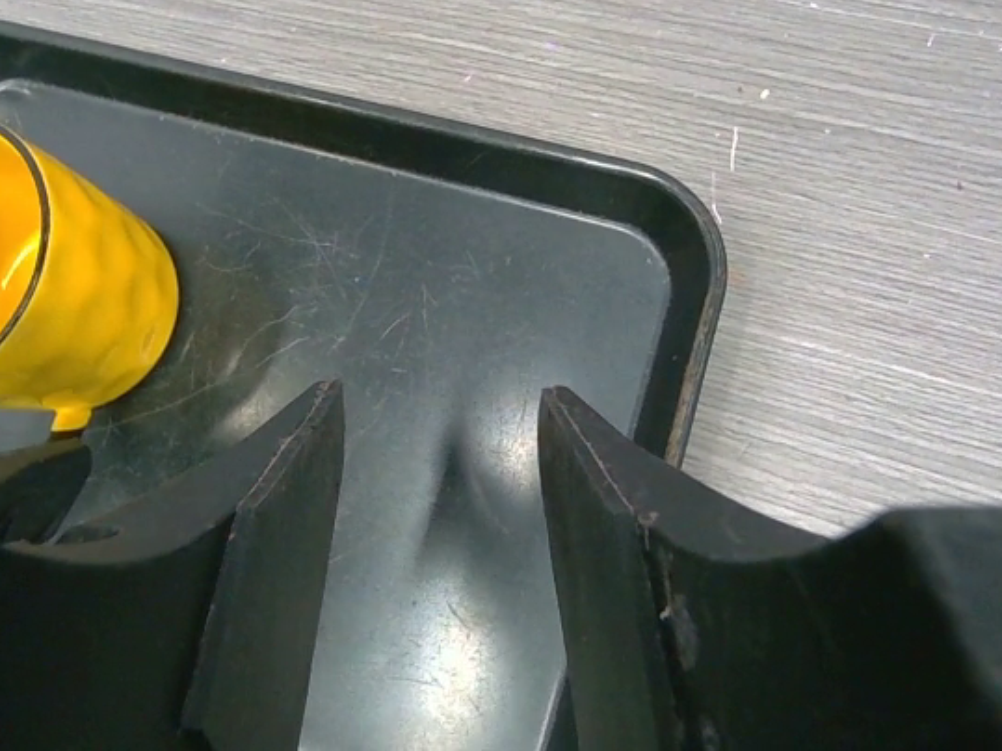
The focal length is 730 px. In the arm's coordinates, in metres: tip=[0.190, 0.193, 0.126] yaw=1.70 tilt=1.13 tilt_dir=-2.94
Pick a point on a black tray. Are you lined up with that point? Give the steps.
Black tray: at (456, 268)
Spot straight below the gripper: (495, 443)
Gap right in the picture ≈ -0.014 m
Gap up in the picture ≈ 0.064 m
Picture right, in the arm's axes = (cos(yaw), sin(yaw)) = (cos(1.70), sin(1.70)) = (-0.129, 0.992)
Picture up, in the arm's axes = (-sin(yaw), cos(yaw)) = (-0.992, -0.129)
Move = gap right × picture right + gap up × picture up = -0.014 × (-0.129, 0.992) + 0.064 × (-0.992, -0.129) = (-0.062, -0.022) m
Goal = tip + move = (0.190, 0.193) + (-0.062, -0.022) = (0.128, 0.171) m
Distance to move = √((-0.062)² + (-0.022)²) = 0.066 m
Lined up (within 0.02 m)? 0.066 ≥ 0.02, so no
